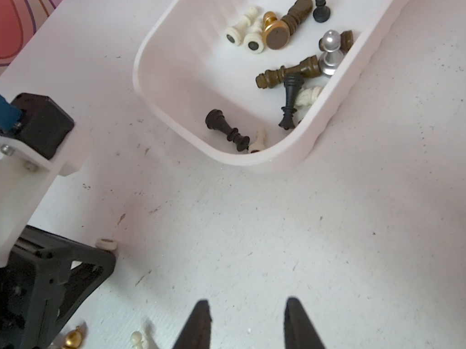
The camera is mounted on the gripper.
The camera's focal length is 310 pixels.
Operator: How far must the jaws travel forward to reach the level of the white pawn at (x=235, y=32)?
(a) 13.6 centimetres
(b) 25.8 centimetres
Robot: b
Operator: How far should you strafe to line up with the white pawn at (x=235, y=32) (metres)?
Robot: 0.017 metres left
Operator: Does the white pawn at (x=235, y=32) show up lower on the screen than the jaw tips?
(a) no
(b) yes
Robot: a
